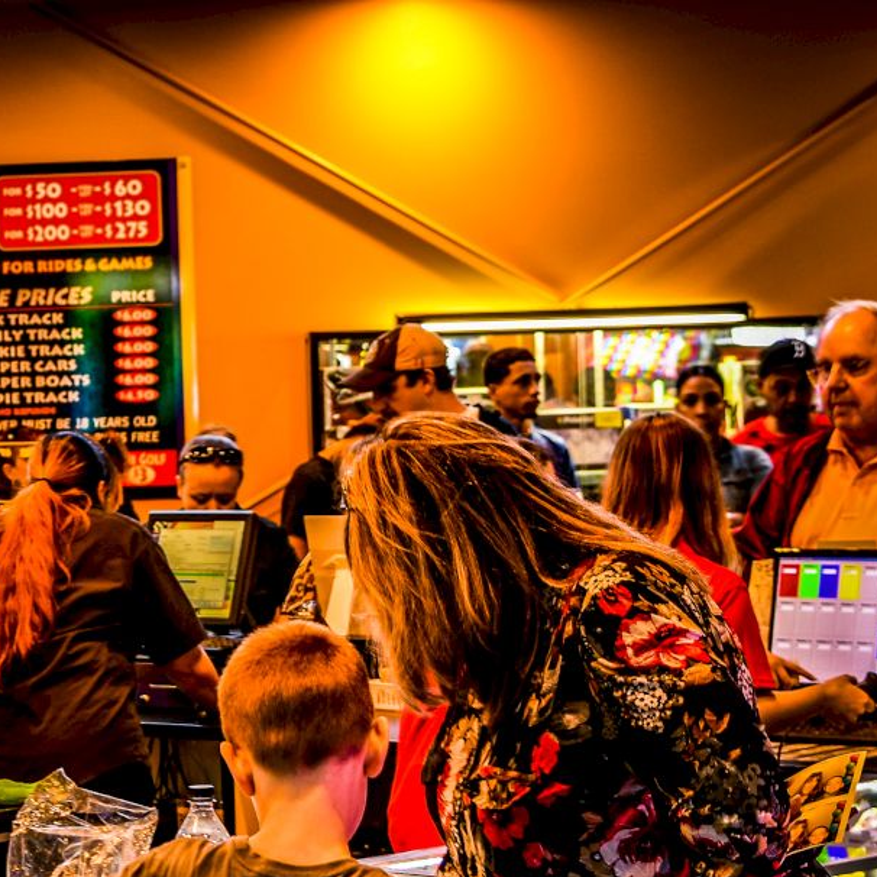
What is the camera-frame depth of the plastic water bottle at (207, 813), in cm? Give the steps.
Opposite edges: (206, 784), (207, 841)
True span across the line of sight: about 8.1 cm
Span in the image = sqrt((207 - 206)^2 + (841 - 784)^2) = 57 px
Focal length: about 2160 px
Distance = focal length * true span / span in the image = 2160 * 8.1 / 57 = 306.9 cm
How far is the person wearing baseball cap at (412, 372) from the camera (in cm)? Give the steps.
Opposite edges: (343, 383), (452, 382)
True span across the line of sight: about 29.8 cm
Span in the image = sqrt((452 - 343)^2 + (383 - 382)^2) = 109 px
Distance = focal length * true span / span in the image = 2160 * 29.8 / 109 = 590.5 cm
